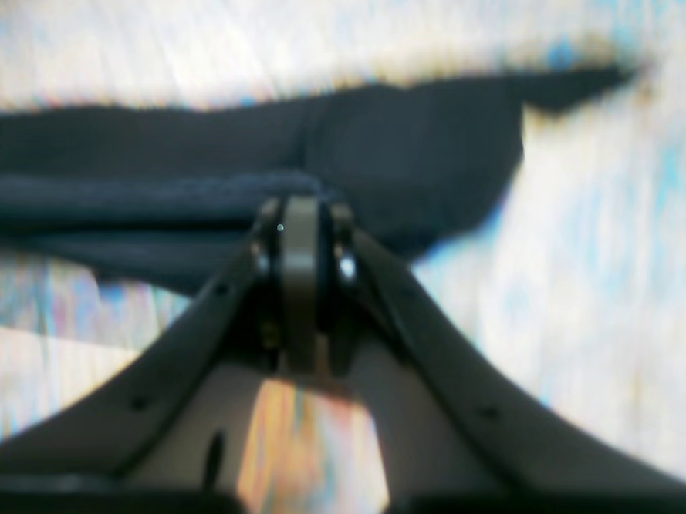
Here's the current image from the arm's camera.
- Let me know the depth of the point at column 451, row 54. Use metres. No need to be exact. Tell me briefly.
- Estimated at 0.40m.
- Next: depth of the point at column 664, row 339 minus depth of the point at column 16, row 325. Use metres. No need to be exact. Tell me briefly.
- Just about -0.10m.
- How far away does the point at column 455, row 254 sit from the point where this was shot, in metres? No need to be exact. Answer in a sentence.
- The point at column 455, row 254 sits about 0.29m away.
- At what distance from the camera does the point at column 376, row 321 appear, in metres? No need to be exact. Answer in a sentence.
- I'd estimate 0.08m.
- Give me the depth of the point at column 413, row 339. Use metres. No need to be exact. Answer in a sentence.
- That's 0.07m.
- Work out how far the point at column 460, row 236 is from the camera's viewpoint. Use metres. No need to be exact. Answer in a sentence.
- The camera is 0.30m from the point at column 460, row 236.
